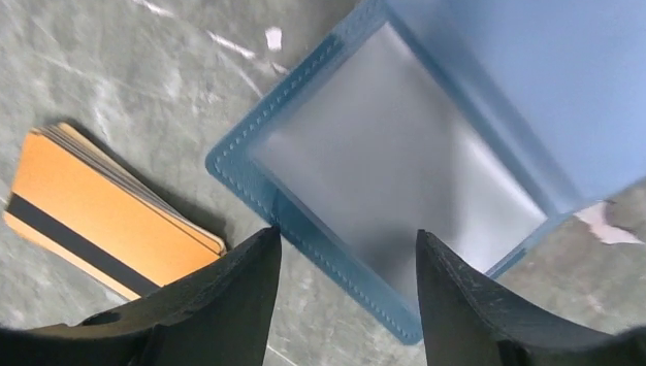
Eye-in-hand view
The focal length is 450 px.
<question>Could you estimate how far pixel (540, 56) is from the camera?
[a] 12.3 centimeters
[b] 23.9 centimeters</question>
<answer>a</answer>
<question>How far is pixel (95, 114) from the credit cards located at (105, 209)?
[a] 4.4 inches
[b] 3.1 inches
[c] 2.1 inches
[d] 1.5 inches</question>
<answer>d</answer>
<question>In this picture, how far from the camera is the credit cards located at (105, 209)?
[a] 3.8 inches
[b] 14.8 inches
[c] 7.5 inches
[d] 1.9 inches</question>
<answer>c</answer>
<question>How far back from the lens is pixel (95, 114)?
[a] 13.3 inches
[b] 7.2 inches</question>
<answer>b</answer>
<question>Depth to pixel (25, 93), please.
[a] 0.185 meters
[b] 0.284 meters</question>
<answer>a</answer>
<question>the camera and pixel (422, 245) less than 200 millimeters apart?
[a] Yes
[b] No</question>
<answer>a</answer>
